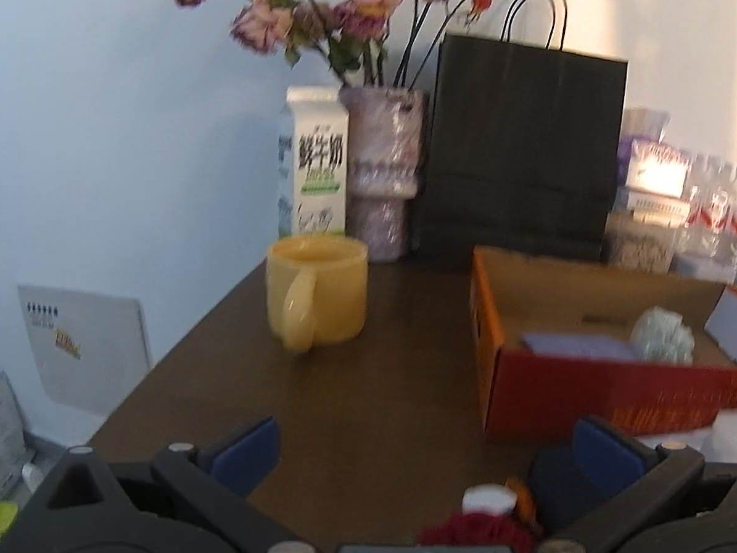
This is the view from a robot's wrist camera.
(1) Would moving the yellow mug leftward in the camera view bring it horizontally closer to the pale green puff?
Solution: No
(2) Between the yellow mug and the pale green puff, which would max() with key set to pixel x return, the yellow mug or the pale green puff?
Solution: The pale green puff
